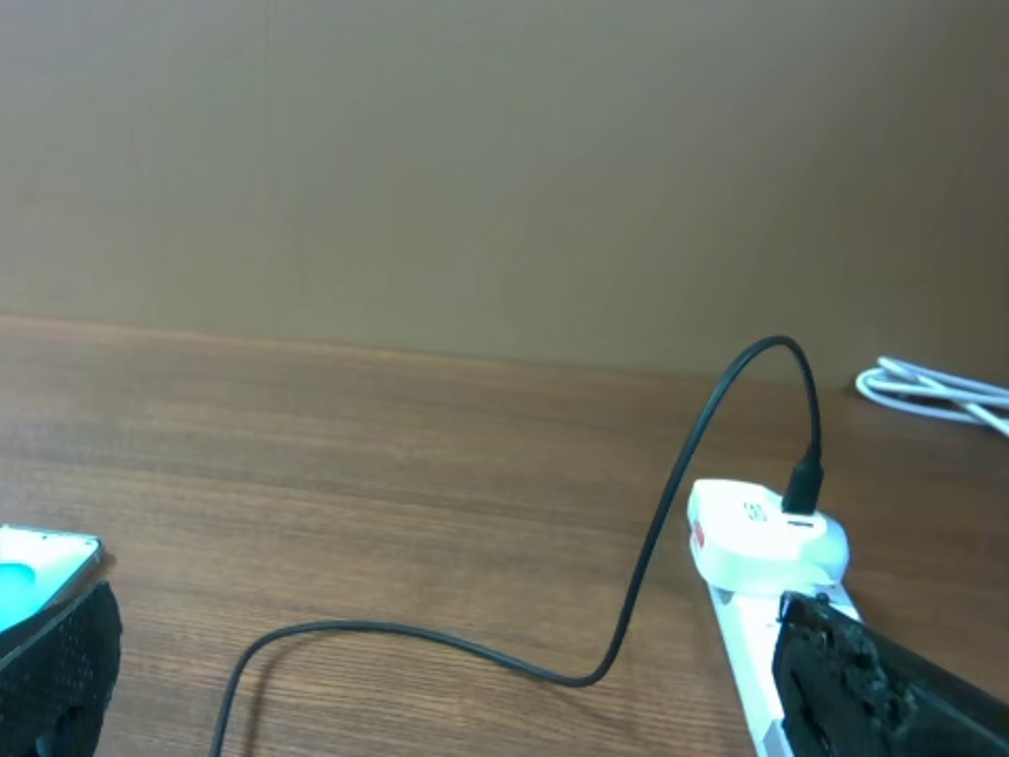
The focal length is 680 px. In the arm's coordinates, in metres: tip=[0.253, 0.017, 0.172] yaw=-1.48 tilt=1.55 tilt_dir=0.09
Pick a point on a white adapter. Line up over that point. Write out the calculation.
White adapter: at (766, 554)
Where the gripper would land: below the picture
Error right in the picture ≈ 0.161 m
Error up in the picture ≈ 0.190 m
Picture right, in the arm's axes = (cos(yaw), sin(yaw)) = (cos(-1.48), sin(-1.48)) = (0.091, -0.996)
Picture up, in the arm's axes = (-sin(yaw), cos(yaw)) = (0.996, 0.091)
Move = error right × picture right + error up × picture up = 0.161 × (0.091, -0.996) + 0.190 × (0.996, 0.091) = (0.204, -0.143) m
Target = tip + move = (0.253, 0.017) + (0.204, -0.143) = (0.457, -0.126) m
Length of the move = √(0.204² + (-0.143)²) = 0.249 m
Lined up before the move (within 0.02 m)? 0.249 ≥ 0.02, so no
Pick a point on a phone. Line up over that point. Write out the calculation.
Phone: at (24, 564)
Where the gripper would land: below the picture
Error right in the picture ≈ -0.213 m
Error up in the picture ≈ 0.206 m
Picture right, in the arm's axes = (cos(yaw), sin(yaw)) = (cos(-1.48), sin(-1.48)) = (0.091, -0.996)
Picture up, in the arm's axes = (-sin(yaw), cos(yaw)) = (0.996, 0.091)
Move = error right × picture right + error up × picture up = -0.213 × (0.091, -0.996) + 0.206 × (0.996, 0.091) = (0.186, 0.231) m
Target = tip + move = (0.253, 0.017) + (0.186, 0.231) = (0.439, 0.248) m
Length of the move = √(0.186² + 0.231²) = 0.297 m
Lined up before the move (within 0.02 m)? 0.297 ≥ 0.02, so no
